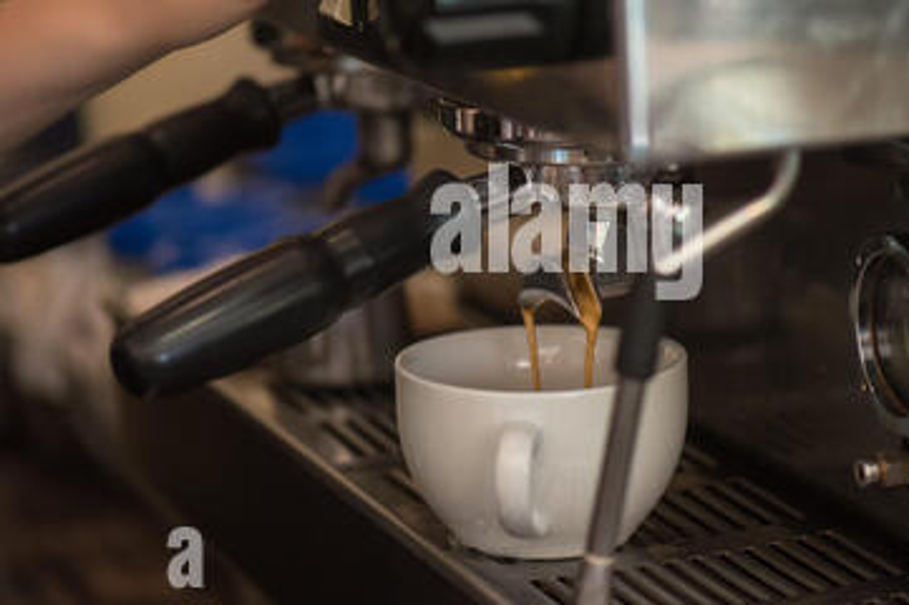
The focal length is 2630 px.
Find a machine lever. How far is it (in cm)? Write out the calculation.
Position in the image: (283, 296)
Endpoints: (122, 376), (519, 175)
Apparent size = sqrt((519 - 122)^2 + (376 - 175)^2) = 445 px
Real size ≈ 14.8 cm
Distance = focal length * real size / apparent size = 2630 * 14.8 / 445 = 87.5 cm
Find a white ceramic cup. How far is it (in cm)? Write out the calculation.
Position in the image: (530, 437)
Endpoints: (399, 427), (683, 444)
Apparent size = sqrt((683 - 399)^2 + (444 - 427)^2) = 285 px
Real size ≈ 10.2 cm
Distance = focal length * real size / apparent size = 2630 * 10.2 / 285 = 94.1 cm
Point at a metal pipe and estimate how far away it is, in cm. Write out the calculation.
Position in the image: (640, 374)
Endpoints: (575, 596), (791, 152)
Apparent size = sqrt((791 - 575)^2 + (596 - 152)^2) = 494 px
Real size ≈ 15.4 cm
Distance = focal length * real size / apparent size = 2630 * 15.4 / 494 = 82.0 cm
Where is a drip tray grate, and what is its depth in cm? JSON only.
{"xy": [660, 558], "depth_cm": 96.4}
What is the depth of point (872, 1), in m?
0.81
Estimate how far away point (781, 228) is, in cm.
99.0
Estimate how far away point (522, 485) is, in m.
0.91
